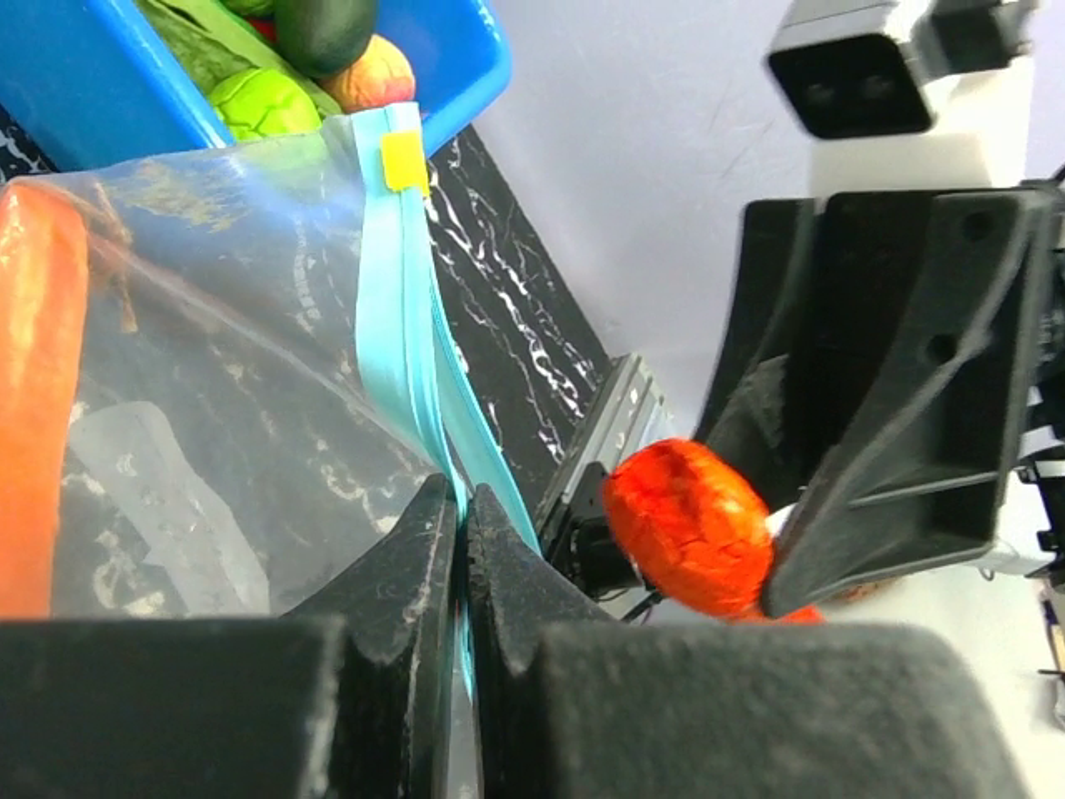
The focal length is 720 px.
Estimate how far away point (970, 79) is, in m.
0.20
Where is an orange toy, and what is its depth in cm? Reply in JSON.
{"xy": [686, 511], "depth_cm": 17.4}
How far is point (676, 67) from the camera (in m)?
0.63
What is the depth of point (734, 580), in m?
0.17
